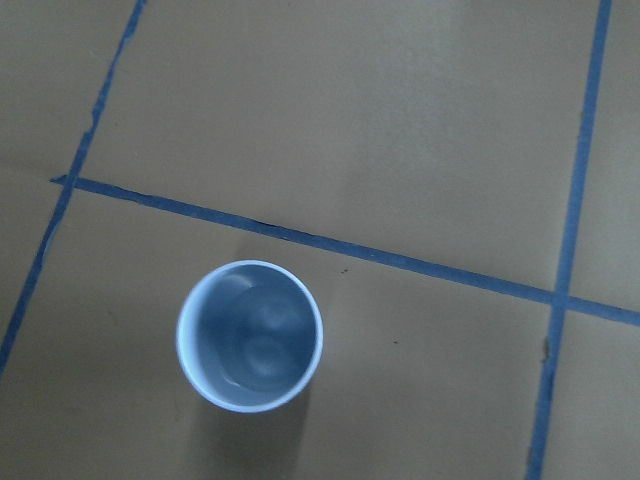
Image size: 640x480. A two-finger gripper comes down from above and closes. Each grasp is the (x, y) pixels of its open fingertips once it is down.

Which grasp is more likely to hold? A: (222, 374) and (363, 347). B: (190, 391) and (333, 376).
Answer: B

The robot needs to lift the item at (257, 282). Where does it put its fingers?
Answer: [[264, 275], [274, 399]]

